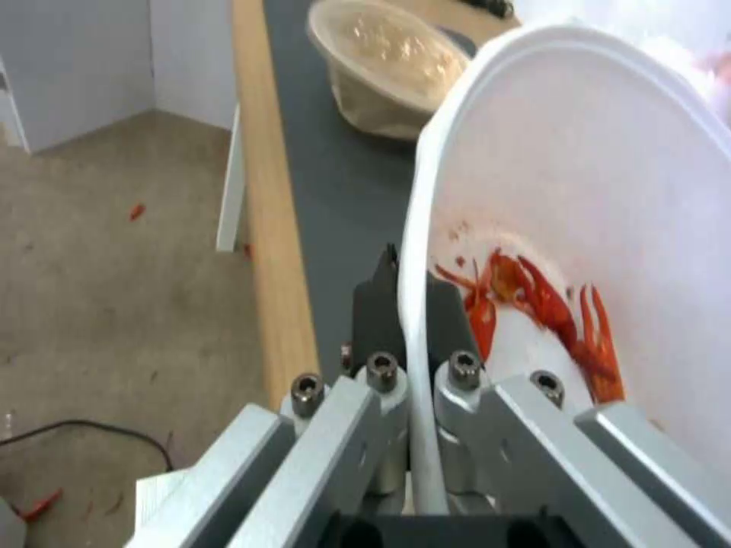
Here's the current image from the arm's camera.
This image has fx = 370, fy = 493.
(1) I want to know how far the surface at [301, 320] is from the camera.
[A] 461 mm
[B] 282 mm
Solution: [B] 282 mm
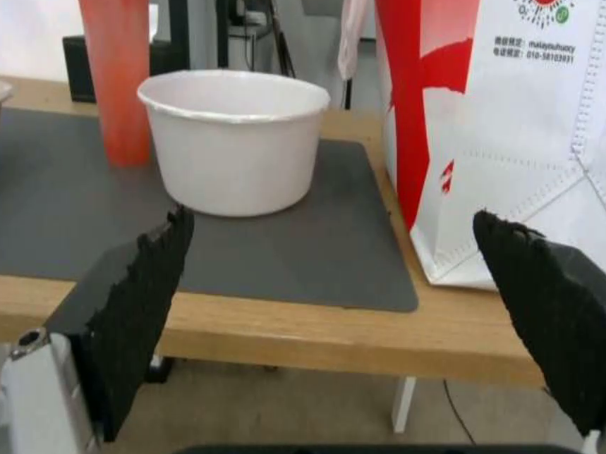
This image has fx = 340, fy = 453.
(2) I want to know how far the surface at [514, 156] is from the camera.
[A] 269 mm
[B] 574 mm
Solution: [A] 269 mm
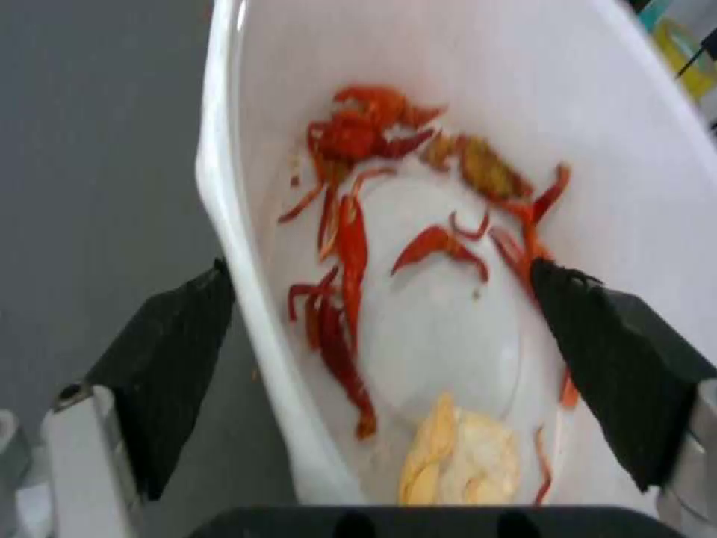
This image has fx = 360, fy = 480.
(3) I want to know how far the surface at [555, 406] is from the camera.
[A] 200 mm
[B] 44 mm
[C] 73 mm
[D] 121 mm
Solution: [A] 200 mm
